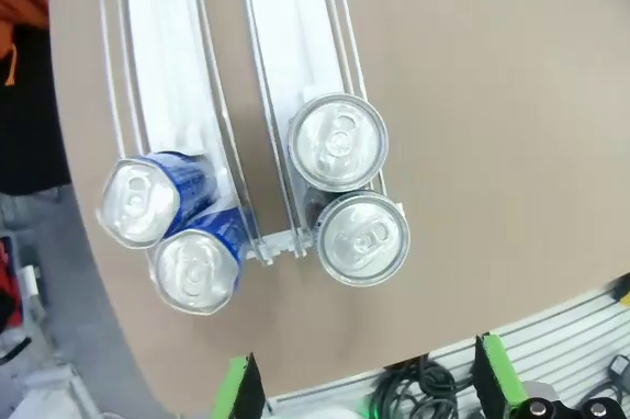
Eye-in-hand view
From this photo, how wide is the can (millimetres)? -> 54 mm
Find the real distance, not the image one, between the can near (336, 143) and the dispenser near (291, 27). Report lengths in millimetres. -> 181 mm
